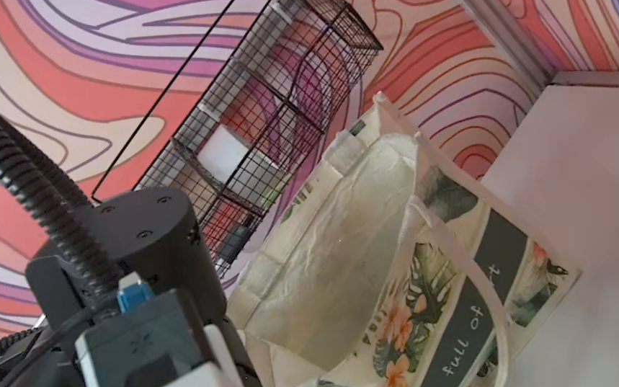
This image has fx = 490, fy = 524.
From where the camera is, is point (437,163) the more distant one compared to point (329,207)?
no

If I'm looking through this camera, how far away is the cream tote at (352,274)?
0.551 meters

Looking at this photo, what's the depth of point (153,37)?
0.658 meters

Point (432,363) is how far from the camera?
0.414 meters

